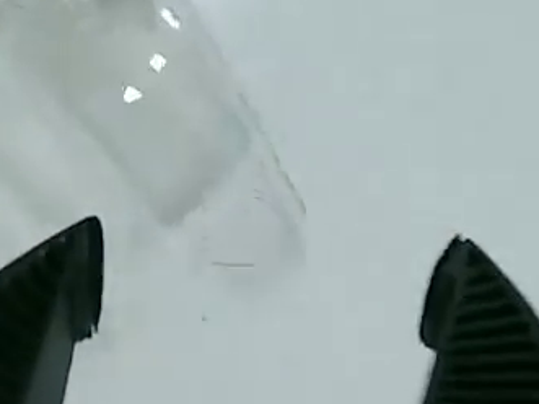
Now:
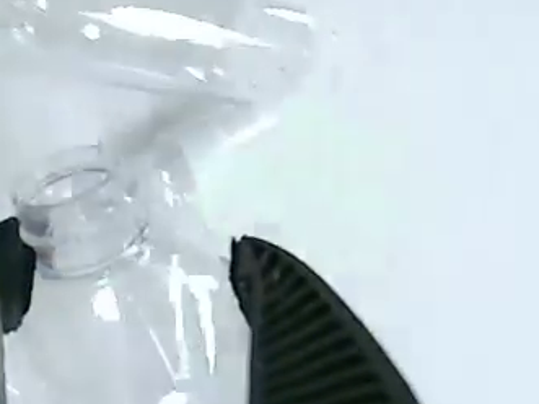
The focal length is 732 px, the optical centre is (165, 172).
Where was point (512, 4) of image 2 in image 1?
out of view
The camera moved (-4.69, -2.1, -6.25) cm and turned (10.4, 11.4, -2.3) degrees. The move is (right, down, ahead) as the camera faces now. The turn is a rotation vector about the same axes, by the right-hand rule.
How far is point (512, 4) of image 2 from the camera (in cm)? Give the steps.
In image 1: out of view, so can't triangulate
Estimated depth ≈ 33.1 cm
